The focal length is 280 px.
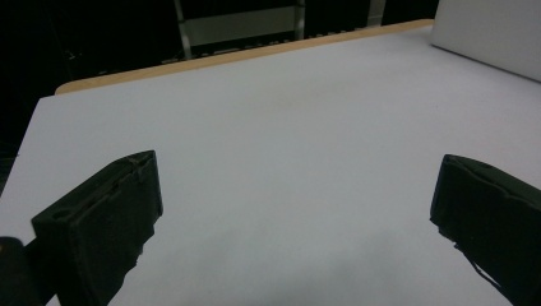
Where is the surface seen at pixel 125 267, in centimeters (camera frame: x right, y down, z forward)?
(-3.7, 2.9, 7.1)

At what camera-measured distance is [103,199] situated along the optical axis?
2.51 inches

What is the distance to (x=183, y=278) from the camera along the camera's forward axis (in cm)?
16.1

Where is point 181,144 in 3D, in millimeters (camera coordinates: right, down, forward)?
(-84, -8, 262)

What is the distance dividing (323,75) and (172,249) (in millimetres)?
294

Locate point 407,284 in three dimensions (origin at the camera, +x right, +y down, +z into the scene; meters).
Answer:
(0.077, 0.074, 0.155)

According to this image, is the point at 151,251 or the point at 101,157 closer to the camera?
the point at 151,251

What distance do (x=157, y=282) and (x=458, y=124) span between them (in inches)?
11.85

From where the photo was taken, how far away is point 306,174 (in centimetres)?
22.7

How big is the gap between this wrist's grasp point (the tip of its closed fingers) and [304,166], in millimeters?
122

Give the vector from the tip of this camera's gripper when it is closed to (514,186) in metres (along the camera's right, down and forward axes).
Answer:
(0.051, 0.001, -0.045)

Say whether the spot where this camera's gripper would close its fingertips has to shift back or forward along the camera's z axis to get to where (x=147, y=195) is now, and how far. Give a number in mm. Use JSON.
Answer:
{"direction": "back", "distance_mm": 33}

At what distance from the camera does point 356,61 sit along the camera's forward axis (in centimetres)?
41.2

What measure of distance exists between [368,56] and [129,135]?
1.168ft

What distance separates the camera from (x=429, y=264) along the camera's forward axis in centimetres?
16.4

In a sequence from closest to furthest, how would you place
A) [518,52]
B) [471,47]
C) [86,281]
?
[86,281] < [518,52] < [471,47]

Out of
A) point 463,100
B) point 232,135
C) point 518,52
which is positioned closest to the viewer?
point 232,135

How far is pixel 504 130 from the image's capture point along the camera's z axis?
268 mm

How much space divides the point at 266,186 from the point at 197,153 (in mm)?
76

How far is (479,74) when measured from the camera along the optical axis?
1.213 feet

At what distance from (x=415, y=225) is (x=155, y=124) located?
0.255 meters

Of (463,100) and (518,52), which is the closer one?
(463,100)

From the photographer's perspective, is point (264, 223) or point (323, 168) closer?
point (264, 223)

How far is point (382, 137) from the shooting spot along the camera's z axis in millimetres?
264

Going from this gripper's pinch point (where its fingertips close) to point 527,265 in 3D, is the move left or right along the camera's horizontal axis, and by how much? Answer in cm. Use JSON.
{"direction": "right", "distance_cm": 5.0}

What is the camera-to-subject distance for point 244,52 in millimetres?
507

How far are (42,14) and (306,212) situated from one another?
132.8 centimetres
